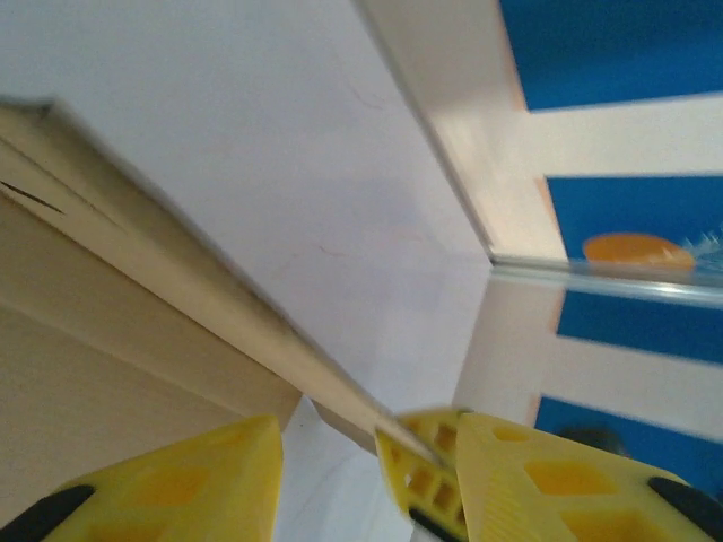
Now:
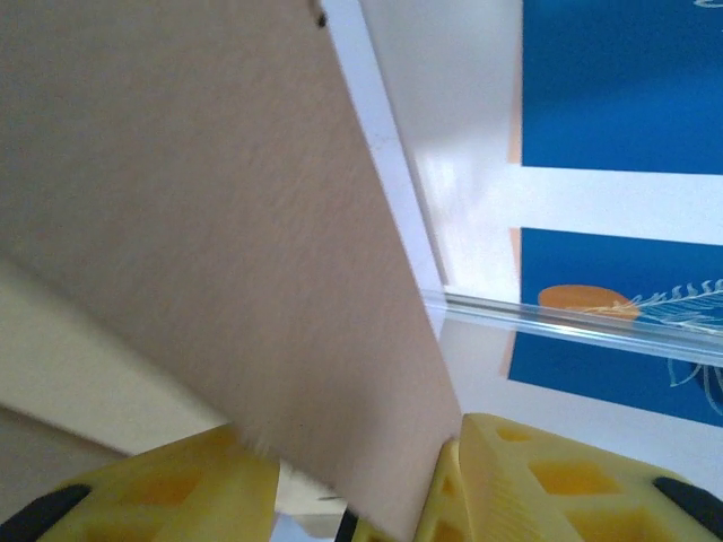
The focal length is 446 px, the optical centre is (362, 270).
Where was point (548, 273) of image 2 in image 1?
[588, 224]
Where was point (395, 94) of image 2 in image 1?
[399, 62]
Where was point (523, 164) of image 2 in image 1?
[530, 109]
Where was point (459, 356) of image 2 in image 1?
[508, 316]
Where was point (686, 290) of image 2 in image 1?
out of view
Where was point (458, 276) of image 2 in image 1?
[500, 235]
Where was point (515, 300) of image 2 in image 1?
[560, 256]
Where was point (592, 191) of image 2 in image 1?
[605, 131]
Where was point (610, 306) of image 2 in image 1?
[661, 255]
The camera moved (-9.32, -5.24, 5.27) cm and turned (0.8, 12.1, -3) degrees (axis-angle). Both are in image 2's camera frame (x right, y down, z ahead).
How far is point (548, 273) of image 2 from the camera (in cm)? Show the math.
Same point in image 1: (588, 224)
Lens distortion: small
Without the rotation = (588, 224) rotated by (-0.8, -12.1, 3) degrees = (481, 242)
Shift in x = 481 - 548 = -67 px
Pixels from centre = 481 - 362 = 119 px
Depth = (focal length · move right - pixels from centre · move ahead) / shift = (446 · (-9.32) - 119 · 5.27) / (-67) = (-4156.72 - 627.13) / (-67) = -4783.85 / (-67) = 71.4 cm
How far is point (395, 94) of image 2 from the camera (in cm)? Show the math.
Same point in image 1: (399, 62)
Lens distortion: small
Without the rotation = (399, 62) rotated by (-0.8, -12.1, 3) degrees = (315, 69)
Shift in x = 315 - 395 = -80 px
Pixels from centre = 315 - 362 = -47 px
Depth = (focal length · move right - pixels from centre · move ahead) / shift = (446 · (-9.32) - (-47) · 5.27) / (-80) = (-4156.72 - (-247.69)) / (-80) = -3909.03 / (-80) = 48.9 cm
